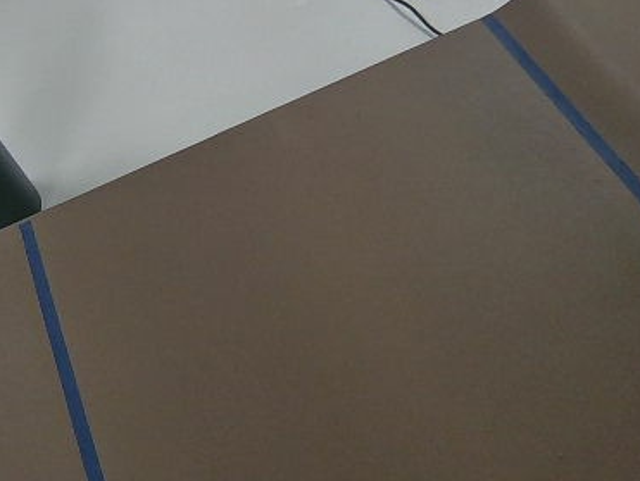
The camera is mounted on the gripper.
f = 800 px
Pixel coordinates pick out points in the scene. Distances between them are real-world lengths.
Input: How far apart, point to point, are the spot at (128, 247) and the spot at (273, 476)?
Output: ~19.6 cm.
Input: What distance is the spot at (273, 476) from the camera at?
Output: ~48.5 cm.
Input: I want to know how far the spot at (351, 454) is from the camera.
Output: ~48.7 cm.
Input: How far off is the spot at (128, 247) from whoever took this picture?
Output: ~57.2 cm.
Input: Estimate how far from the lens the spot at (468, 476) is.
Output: ~47.5 cm.
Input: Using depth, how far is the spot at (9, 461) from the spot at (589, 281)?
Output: ~38.5 cm.
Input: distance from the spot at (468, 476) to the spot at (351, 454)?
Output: ~6.8 cm.
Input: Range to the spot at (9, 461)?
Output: ~50.2 cm.
